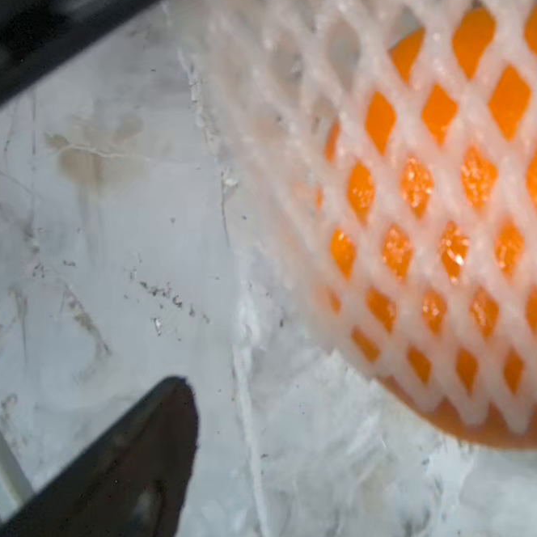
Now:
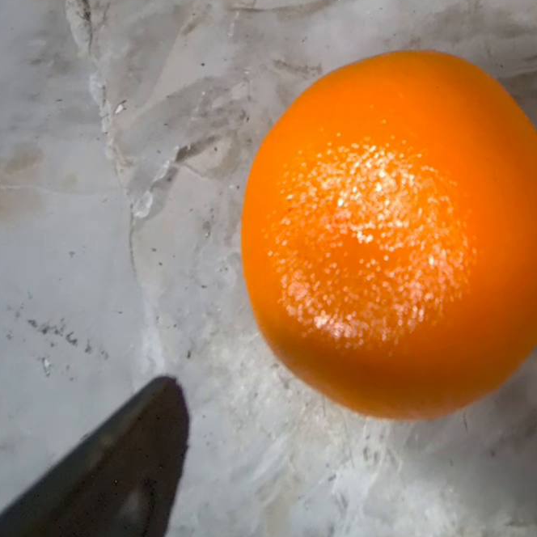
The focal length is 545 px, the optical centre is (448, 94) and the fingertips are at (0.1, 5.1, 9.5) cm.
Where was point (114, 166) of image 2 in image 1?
[204, 134]
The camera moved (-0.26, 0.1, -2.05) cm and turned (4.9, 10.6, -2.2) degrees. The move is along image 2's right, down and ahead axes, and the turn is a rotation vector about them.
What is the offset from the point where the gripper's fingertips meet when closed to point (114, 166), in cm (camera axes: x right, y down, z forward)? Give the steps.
Same point in image 1: (204, 134)
Lens distortion: small
Corrected for the turn = (204, 134) rotated by (-4.9, -10.6, 2.2) degrees = (64, 176)
Disparity in x = 64 - 114 = -50 px
Pixels from centre = 64 - 448 = -384 px
Depth = (focal length * move right - pixels from centre * move ahead) / disparity = (545 * (-0.26) - (-384) * (-2.05)) / (-50) = (-141.7 - 787.2) / (-50) = -928.9 / (-50) = 18.6 cm
Right of the camera ≈ -11.4 cm
Down from the camera ≈ 2.3 cm
Offset = (right, down, depth) - fingertips = (-11.4, 2.3, 18.6) - (0.1, 5.1, 9.5) = (-11.5, -2.8, 9.1) cm
Between the fingers? no
